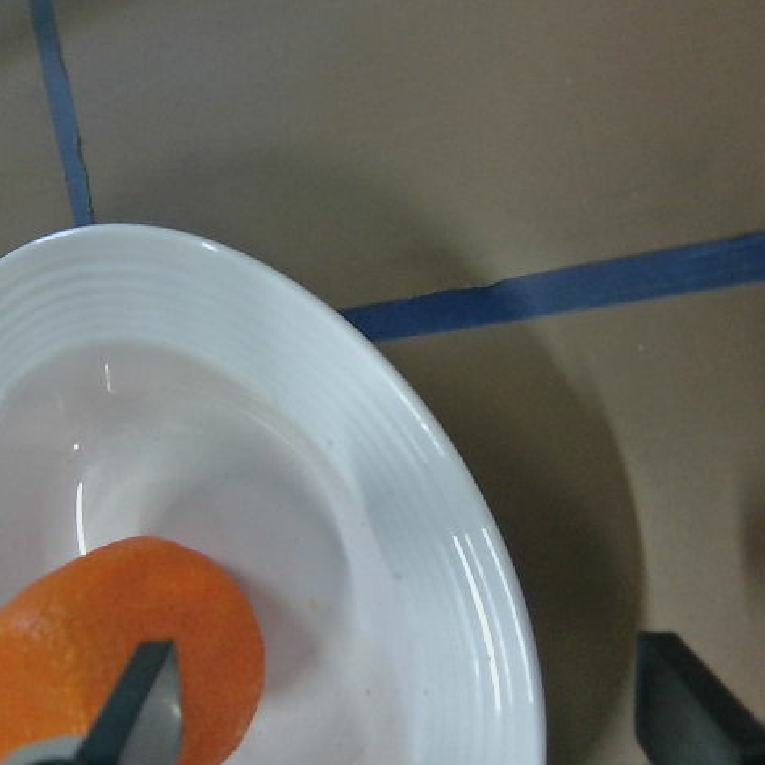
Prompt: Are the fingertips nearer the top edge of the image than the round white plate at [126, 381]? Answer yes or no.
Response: No.

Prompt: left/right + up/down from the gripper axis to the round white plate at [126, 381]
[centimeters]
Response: You'd move 7.7 centimeters left and 5.4 centimeters up.

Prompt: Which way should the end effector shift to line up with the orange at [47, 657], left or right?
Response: Should be left.

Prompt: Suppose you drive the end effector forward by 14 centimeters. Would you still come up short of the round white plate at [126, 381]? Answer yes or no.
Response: no

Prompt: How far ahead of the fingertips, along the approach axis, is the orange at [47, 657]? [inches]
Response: Estimated 0.7 inches.

